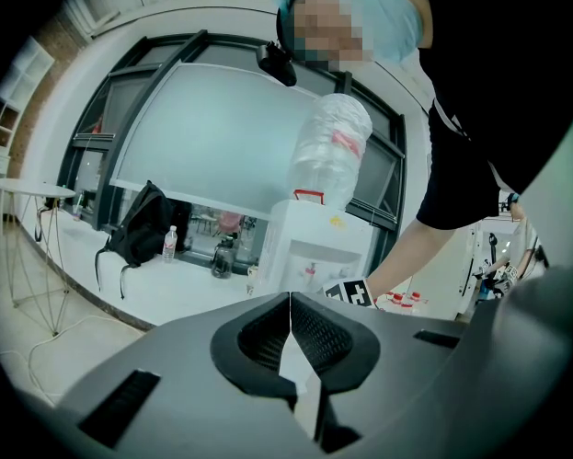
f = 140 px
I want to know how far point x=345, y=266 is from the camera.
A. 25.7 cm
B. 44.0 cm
B.
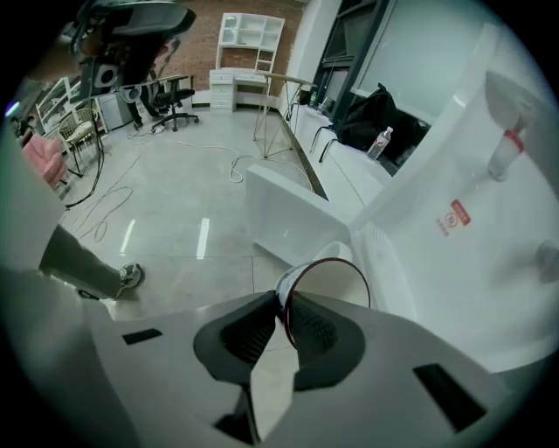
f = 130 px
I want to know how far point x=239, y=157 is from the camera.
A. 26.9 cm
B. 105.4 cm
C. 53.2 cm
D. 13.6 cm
B.
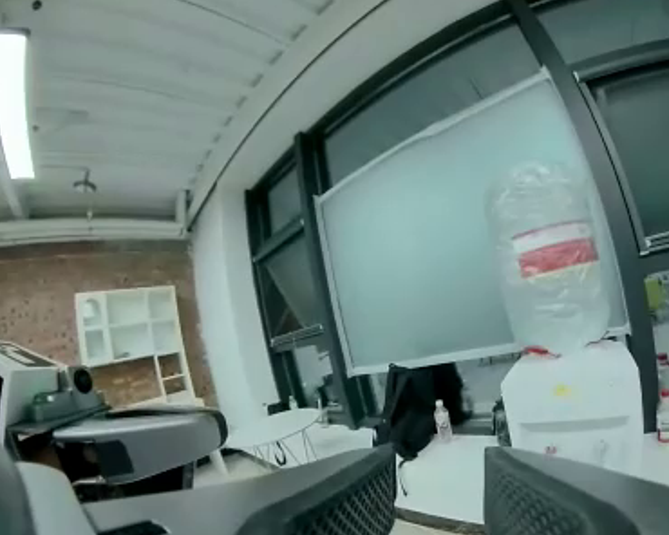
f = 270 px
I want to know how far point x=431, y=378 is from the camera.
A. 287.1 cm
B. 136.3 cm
B.
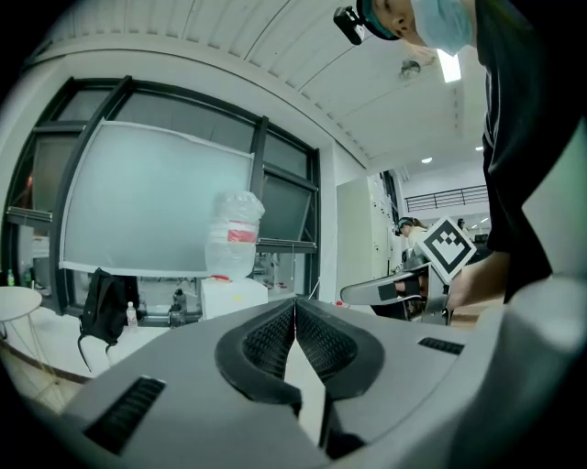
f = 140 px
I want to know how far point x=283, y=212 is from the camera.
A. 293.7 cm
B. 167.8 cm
B.
